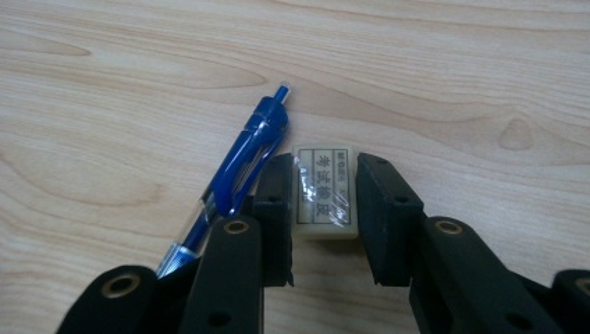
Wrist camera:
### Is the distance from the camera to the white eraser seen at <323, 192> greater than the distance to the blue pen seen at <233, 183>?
no

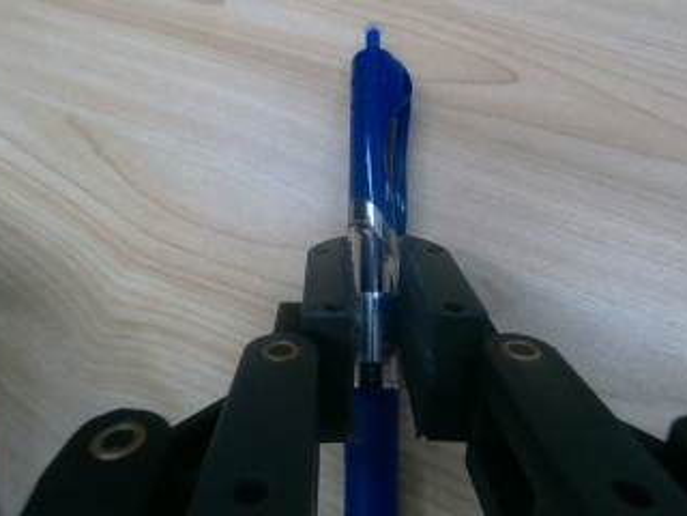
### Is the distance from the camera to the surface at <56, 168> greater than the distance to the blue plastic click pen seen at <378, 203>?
yes

